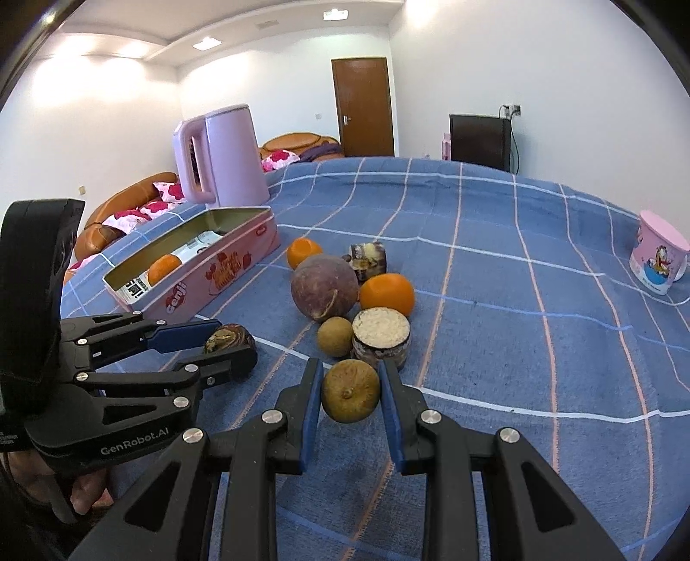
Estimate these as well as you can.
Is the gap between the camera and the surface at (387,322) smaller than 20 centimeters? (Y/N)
Y.
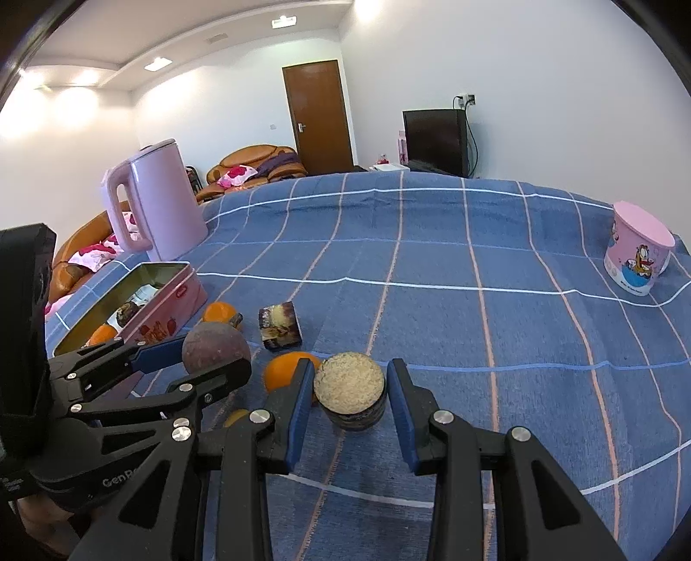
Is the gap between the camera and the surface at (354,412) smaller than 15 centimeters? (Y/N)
Y.
